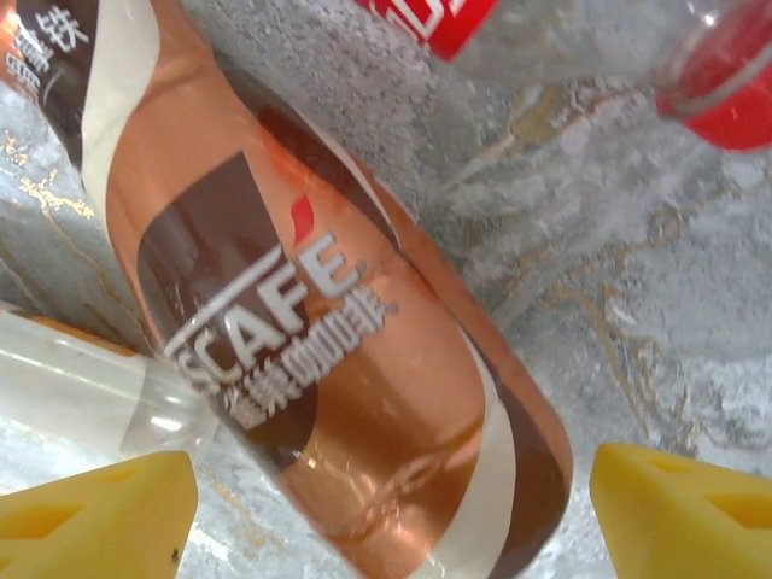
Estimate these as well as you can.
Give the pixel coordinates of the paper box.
can't see any paper box
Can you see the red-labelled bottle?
yep
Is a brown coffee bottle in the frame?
yep
